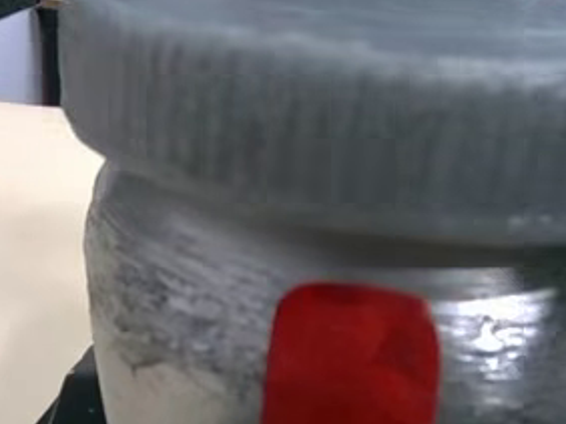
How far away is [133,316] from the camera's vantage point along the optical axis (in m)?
0.057

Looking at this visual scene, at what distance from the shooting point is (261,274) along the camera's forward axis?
0.179 feet

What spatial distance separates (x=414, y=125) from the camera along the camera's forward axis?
5.3 centimetres

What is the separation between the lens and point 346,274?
0.054 metres

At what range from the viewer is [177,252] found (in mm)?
56

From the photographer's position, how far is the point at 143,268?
0.057 meters

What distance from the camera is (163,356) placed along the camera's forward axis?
5.6cm

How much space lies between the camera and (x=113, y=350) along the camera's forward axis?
0.059 meters
